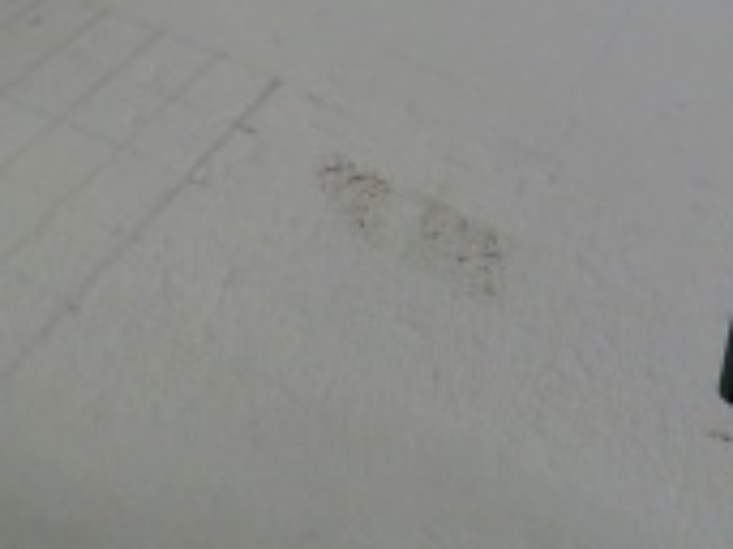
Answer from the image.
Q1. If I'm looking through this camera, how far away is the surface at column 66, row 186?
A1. 21.4 cm.

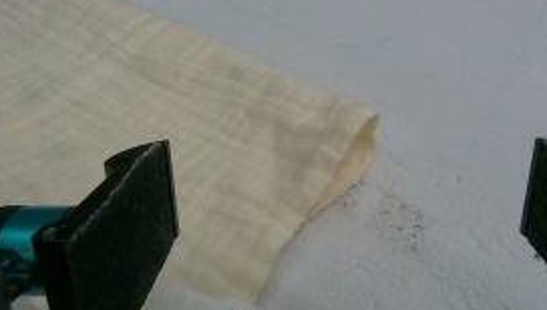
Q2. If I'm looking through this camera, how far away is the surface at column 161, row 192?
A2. 9.9 cm.

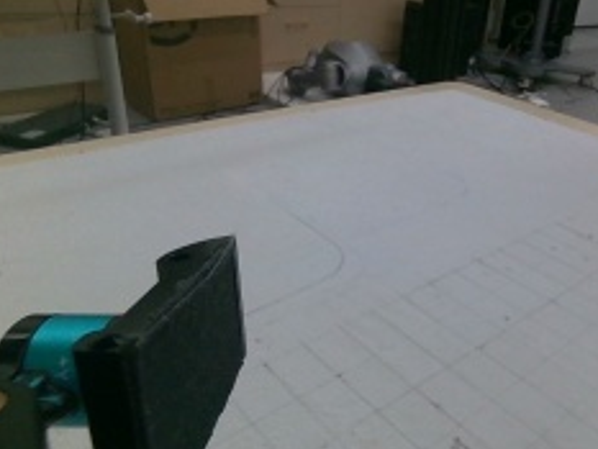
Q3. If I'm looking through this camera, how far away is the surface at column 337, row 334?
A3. 24.6 cm.

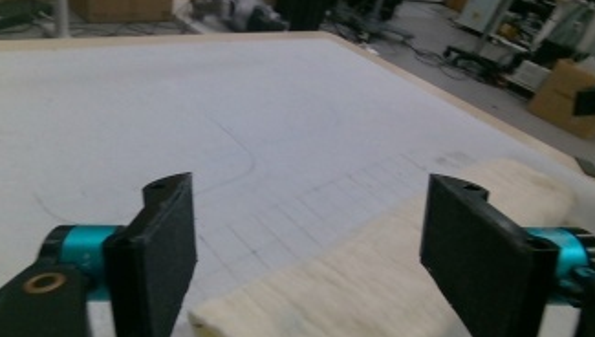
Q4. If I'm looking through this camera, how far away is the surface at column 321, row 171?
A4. 30.9 cm.

